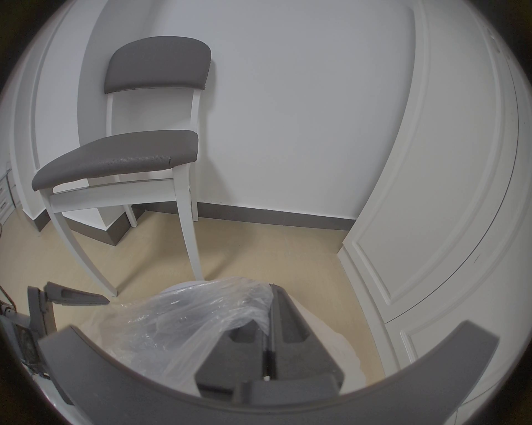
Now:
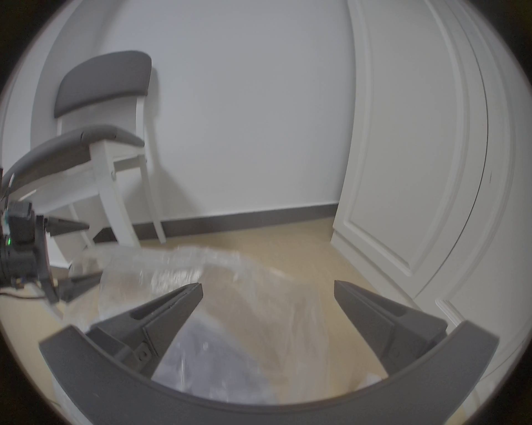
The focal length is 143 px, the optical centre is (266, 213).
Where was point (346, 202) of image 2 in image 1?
[359, 226]
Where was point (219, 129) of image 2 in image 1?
[265, 135]
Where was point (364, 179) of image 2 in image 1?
[379, 214]
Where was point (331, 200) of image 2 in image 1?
[349, 216]
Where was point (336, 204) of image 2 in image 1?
[353, 221]
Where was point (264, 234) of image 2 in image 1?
[283, 232]
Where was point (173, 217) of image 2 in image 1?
[209, 201]
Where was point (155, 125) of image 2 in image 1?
[207, 118]
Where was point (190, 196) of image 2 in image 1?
[228, 186]
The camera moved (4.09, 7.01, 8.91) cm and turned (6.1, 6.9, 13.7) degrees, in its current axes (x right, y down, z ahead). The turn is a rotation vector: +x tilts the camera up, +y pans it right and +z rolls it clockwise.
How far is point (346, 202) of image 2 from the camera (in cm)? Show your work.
In image 1: (359, 226)
Lens distortion: too large to triangulate
Estimated depth: about 48.7 cm
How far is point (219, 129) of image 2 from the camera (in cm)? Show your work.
In image 1: (265, 135)
Lens distortion: too large to triangulate
Estimated depth: about 47.0 cm
